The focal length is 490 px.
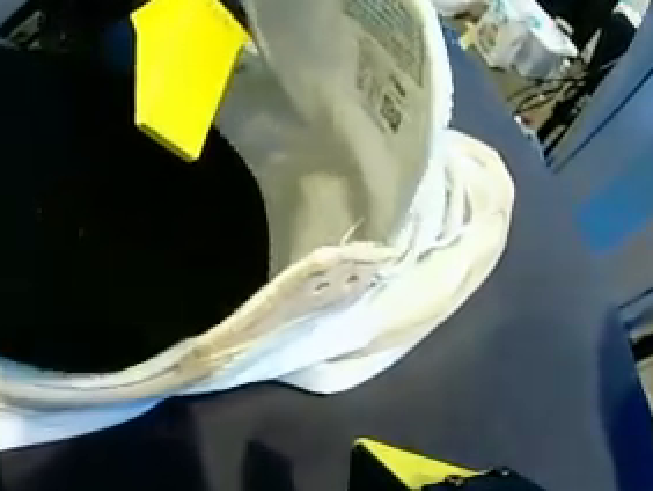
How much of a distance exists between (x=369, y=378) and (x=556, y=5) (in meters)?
2.458

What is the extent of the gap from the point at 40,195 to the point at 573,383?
1.031 feet

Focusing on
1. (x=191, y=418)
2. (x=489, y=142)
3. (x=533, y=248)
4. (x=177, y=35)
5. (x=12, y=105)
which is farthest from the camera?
(x=489, y=142)

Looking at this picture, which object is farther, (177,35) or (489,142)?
(489,142)

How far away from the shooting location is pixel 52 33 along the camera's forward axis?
14.4 cm

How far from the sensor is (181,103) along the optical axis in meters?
0.100

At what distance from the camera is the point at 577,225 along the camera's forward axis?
0.359 meters

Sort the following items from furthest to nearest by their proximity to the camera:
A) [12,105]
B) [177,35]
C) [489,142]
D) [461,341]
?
[489,142] → [461,341] → [177,35] → [12,105]

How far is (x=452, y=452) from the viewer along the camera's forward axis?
230mm

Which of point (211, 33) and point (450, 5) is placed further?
point (450, 5)

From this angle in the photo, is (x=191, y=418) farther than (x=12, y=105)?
Yes

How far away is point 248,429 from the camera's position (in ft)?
0.648

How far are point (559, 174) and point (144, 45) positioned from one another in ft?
2.481

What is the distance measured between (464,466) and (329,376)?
9.3cm

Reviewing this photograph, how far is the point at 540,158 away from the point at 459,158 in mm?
212

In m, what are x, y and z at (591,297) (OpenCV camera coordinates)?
(0.203, 0.035, 0.328)

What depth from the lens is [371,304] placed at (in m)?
0.183

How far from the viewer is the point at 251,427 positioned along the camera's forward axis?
0.651ft

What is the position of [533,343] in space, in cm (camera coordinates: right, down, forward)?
(13.3, 5.8, 28.4)

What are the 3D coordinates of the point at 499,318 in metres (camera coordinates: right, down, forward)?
(0.106, 0.041, 0.281)

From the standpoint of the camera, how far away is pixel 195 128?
10.0cm

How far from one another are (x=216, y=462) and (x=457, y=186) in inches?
5.93

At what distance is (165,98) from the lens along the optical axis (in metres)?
0.098
